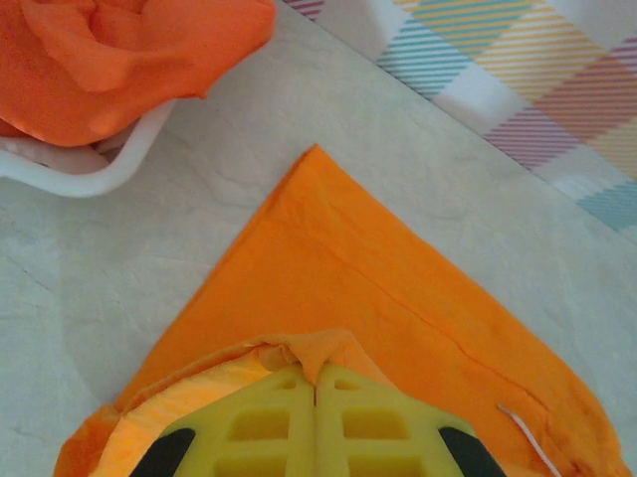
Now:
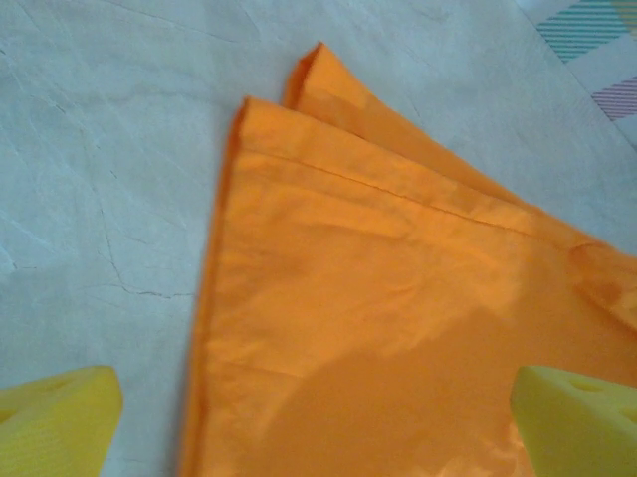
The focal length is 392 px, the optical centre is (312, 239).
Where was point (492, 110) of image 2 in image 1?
[512, 292]
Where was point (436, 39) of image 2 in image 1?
[451, 236]
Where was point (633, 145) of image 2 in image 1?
out of view
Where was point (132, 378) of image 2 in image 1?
out of view
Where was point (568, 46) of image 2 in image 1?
[615, 218]
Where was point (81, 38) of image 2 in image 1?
[163, 286]
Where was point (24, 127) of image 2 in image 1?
[121, 348]
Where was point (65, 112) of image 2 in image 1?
[145, 336]
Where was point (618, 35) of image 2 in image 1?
out of view
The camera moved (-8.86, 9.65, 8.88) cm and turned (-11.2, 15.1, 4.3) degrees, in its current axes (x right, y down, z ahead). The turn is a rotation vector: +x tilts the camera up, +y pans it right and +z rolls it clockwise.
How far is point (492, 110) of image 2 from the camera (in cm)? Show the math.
Same point in image 1: (512, 292)
Lens distortion: small
Without the rotation = (512, 292) rotated by (11.2, -15.1, -4.3) degrees = (394, 203)
Disparity in x = 394 - 492 = -98 px
Pixels from centre = 394 - 312 = 82 px
Depth = (focal length * move right - pixels from centre * move ahead) / disparity = (392 * (-8.86) - 82 * 8.88) / (-98) = (-3473.12 - 728.16) / (-98) = -4201.28 / (-98) = 42.9 cm
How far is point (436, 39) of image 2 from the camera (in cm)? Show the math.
Same point in image 1: (451, 236)
Lens distortion: small
Without the rotation = (451, 236) rotated by (11.2, -15.1, -4.3) degrees = (340, 154)
Disparity in y = 154 - 39 = 115 px
Pixels from centre = 154 - 239 = -85 px
Depth = (focal length * move down - pixels from centre * move ahead) / disparity = (392 * 9.65 - (-85) * 8.88) / 115 = (3782.8 - (-754.8)) / 115 = 4537.6 / 115 = 39.5 cm
